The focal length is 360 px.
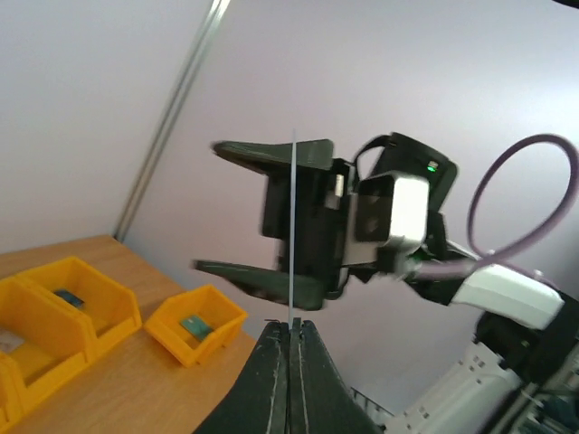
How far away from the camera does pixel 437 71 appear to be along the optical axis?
0.719 metres

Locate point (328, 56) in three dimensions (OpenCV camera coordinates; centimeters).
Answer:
(9.3, -34.8, 77.8)

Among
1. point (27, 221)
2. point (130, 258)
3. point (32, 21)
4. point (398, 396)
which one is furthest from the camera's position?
point (130, 258)

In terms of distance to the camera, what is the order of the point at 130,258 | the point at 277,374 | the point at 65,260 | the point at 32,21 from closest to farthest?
the point at 277,374 < the point at 32,21 < the point at 65,260 < the point at 130,258

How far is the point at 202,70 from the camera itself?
0.861 m

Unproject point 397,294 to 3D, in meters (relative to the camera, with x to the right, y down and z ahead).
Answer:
(0.248, 0.179, 0.790)

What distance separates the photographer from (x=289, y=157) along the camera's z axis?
216 mm

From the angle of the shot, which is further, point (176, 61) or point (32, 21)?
point (176, 61)

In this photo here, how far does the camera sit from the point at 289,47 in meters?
0.799

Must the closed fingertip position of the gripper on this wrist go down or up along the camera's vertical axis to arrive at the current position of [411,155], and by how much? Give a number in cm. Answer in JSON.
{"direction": "up", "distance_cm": 8.3}

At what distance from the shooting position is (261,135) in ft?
2.754

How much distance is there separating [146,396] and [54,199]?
1.463ft

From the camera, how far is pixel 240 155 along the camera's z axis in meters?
0.205

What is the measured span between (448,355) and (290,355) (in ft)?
2.749

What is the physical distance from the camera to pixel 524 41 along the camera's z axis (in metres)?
0.671

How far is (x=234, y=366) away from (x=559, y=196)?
722mm

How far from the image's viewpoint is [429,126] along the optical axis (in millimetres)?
735

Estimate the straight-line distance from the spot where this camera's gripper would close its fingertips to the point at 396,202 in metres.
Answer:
0.122

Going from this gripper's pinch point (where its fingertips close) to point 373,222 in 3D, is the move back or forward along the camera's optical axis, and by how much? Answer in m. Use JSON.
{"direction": "forward", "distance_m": 0.115}

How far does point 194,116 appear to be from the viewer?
2.884 ft

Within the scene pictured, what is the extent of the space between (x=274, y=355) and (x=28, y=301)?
611mm

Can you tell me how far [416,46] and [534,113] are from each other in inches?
10.38

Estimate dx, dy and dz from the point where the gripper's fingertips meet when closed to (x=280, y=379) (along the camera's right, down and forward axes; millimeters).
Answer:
(-2, -3, -30)

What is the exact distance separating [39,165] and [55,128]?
7.6 cm

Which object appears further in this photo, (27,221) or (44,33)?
(27,221)

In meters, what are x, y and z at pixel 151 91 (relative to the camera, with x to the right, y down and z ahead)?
(-0.308, -0.279, 0.802)

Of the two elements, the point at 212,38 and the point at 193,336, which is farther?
the point at 212,38
